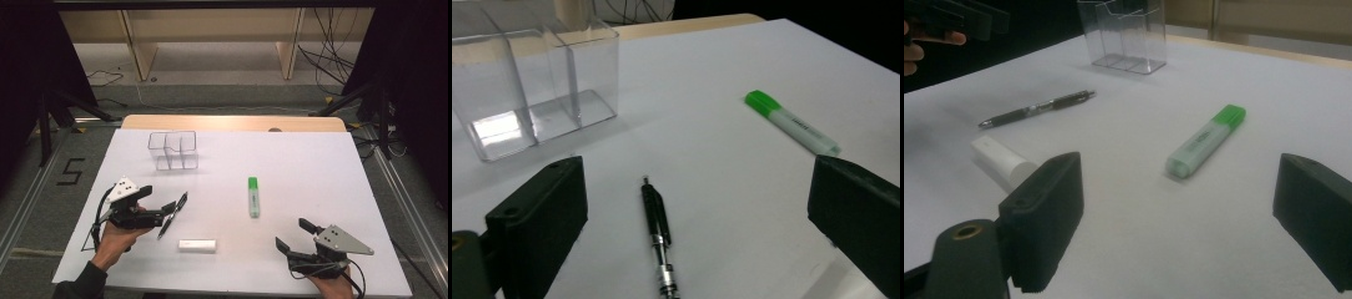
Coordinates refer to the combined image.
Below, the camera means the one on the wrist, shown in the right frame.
| the white stick at (x=1002, y=162) camera distance (centimetres) | 23.6 |
| the highlighter at (x=1208, y=141) camera distance (centimetres) | 25.0 |
| the highlighter at (x=1208, y=141) width estimate (centimetres) | 2.4 |
